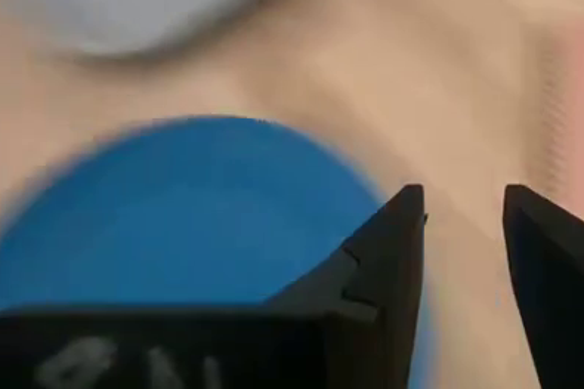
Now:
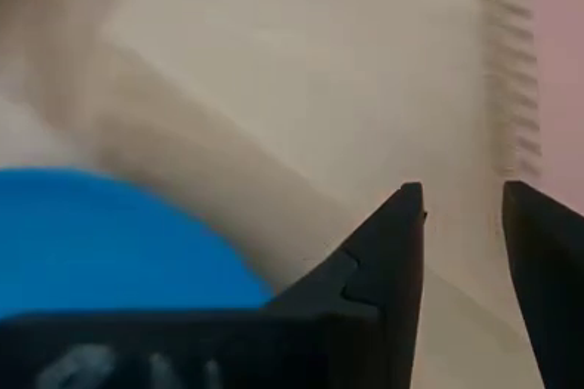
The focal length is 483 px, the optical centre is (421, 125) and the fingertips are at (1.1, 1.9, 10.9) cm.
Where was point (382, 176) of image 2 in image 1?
[460, 174]
